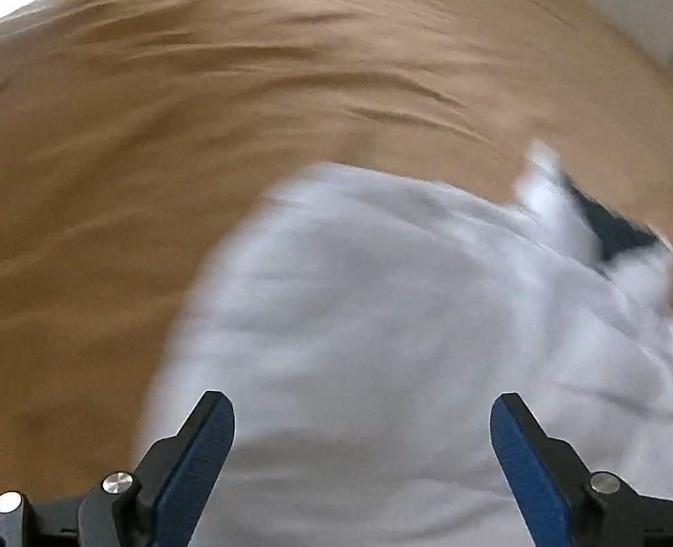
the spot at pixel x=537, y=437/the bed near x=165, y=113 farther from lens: The bed near x=165, y=113
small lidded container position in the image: Not in view
